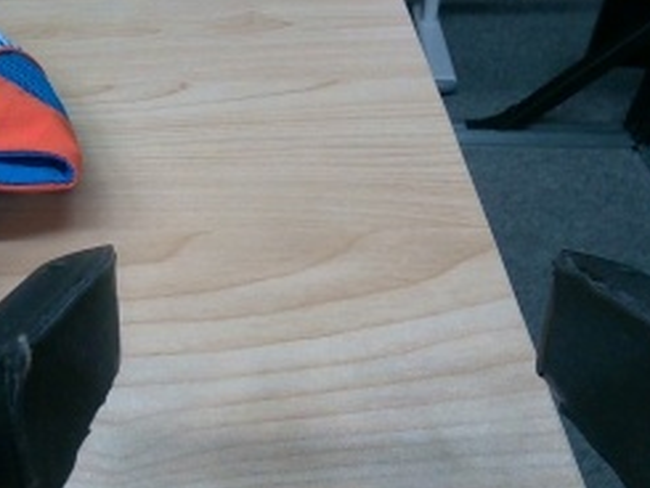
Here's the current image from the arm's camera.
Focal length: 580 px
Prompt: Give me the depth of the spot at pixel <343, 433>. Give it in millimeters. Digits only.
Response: 132

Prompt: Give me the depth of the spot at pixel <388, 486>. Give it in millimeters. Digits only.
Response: 123

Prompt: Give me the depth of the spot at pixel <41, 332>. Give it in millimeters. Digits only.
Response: 68

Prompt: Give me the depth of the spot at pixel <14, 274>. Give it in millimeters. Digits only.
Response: 163

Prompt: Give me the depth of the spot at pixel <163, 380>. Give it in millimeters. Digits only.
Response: 139

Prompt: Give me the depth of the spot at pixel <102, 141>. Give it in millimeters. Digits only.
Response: 214

